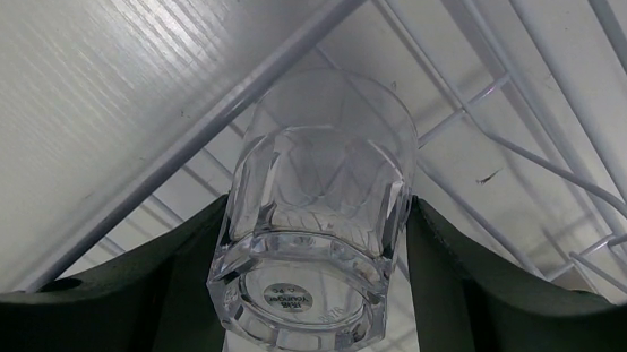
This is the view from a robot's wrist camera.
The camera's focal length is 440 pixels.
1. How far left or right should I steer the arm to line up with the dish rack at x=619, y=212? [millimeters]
Right by 154 mm
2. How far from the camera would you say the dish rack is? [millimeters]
235 mm
